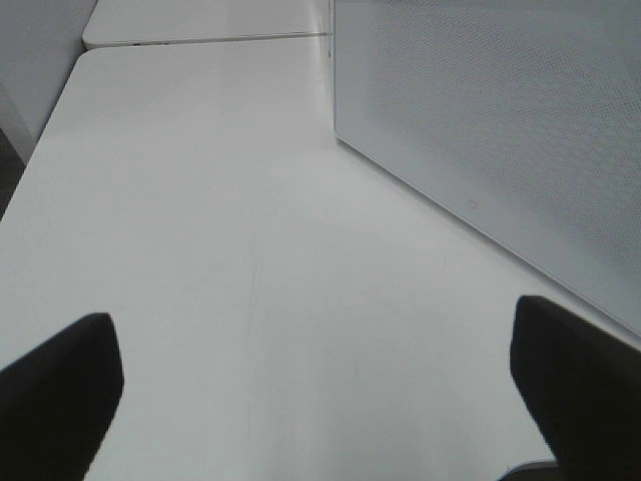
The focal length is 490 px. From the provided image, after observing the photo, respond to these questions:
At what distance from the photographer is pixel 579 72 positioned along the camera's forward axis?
0.305m

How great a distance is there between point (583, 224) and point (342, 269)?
0.192m

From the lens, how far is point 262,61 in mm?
666

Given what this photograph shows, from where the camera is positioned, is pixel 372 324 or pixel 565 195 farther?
pixel 372 324

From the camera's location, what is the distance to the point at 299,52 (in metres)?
0.675

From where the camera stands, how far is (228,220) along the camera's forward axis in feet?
1.586

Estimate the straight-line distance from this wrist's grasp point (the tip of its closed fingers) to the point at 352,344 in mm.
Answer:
279

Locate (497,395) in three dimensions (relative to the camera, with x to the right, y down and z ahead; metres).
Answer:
(0.129, 0.127, 0.359)

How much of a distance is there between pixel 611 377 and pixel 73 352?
3.95 inches

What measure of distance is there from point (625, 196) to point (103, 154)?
504 mm

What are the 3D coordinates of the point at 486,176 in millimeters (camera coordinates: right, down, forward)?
(139, -35, 410)

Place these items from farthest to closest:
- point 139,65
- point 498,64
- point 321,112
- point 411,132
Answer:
point 139,65 → point 321,112 → point 411,132 → point 498,64

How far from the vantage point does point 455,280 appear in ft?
1.393

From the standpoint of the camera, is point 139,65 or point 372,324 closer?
point 372,324

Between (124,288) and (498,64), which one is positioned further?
(124,288)

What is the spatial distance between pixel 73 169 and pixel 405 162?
0.359m

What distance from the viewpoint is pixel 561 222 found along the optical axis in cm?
37.7

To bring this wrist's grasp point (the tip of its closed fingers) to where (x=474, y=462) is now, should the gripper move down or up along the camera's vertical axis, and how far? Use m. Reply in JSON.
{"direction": "down", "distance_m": 0.130}

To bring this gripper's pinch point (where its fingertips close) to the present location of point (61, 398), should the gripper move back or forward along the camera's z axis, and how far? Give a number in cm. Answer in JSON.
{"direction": "back", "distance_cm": 2.5}

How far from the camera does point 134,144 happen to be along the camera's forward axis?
1.867ft

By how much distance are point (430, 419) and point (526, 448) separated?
6.4 cm

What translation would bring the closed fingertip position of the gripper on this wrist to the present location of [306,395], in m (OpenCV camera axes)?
(-0.009, 0.099, 0.245)

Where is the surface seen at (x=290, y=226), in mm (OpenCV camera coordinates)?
(-27, 8, 474)

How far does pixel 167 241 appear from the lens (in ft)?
1.548

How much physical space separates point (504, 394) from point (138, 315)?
29.5 cm

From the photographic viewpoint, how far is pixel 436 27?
1.211 feet

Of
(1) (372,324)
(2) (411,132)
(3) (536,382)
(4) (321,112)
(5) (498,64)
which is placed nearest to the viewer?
(3) (536,382)
